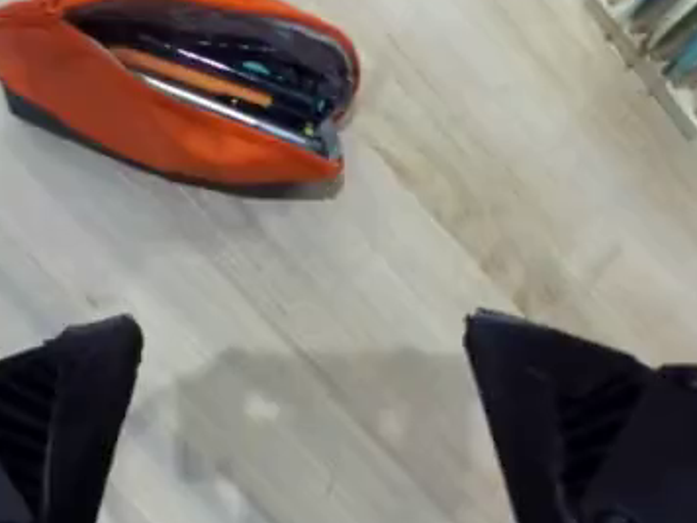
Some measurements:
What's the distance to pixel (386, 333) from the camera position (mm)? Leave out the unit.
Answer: 495
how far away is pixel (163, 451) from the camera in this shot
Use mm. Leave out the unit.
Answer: 465
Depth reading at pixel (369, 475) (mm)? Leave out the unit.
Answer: 485
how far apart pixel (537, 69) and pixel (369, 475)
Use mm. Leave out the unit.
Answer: 310
